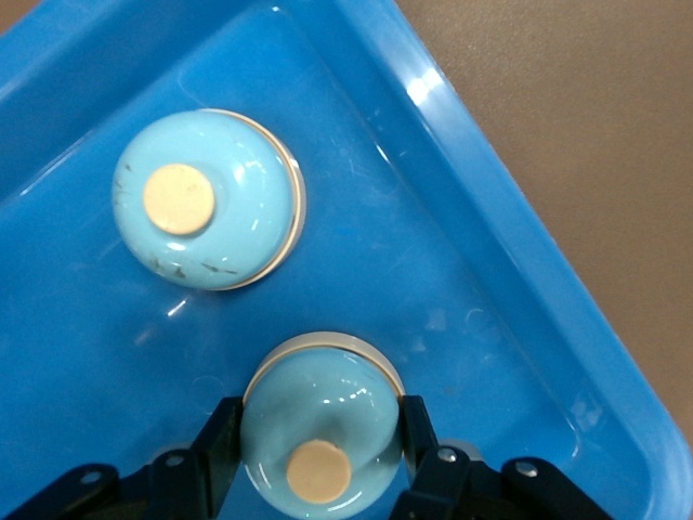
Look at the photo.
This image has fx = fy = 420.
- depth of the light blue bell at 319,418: 126 mm
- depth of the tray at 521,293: 137 mm
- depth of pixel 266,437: 128 mm
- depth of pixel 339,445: 125 mm
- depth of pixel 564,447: 164 mm
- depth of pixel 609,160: 158 mm
